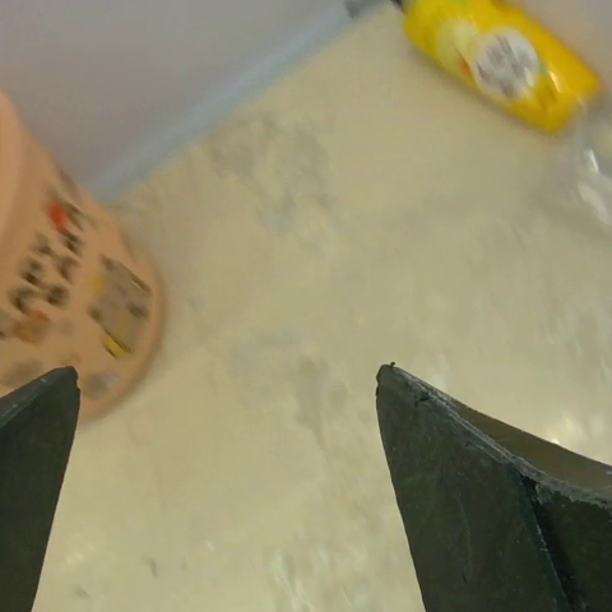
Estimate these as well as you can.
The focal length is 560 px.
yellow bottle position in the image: [500, 59]
